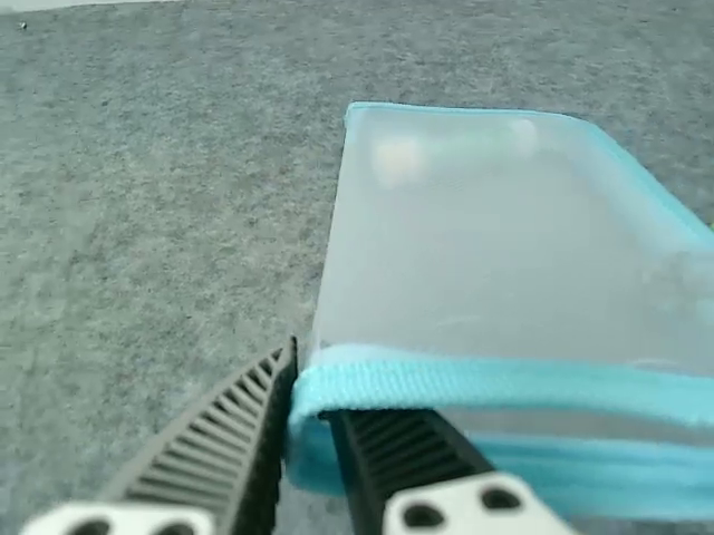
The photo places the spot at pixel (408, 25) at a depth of thirty-five centimetres.
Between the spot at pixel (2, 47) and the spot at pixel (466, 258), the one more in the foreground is the spot at pixel (466, 258).
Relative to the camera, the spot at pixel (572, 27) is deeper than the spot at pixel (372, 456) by twenty-five centimetres.
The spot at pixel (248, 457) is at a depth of nine centimetres.
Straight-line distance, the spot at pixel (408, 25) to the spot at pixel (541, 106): twelve centimetres.
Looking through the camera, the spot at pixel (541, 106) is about twenty-nine centimetres away.
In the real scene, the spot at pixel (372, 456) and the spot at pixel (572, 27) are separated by thirty-four centimetres, point to point.
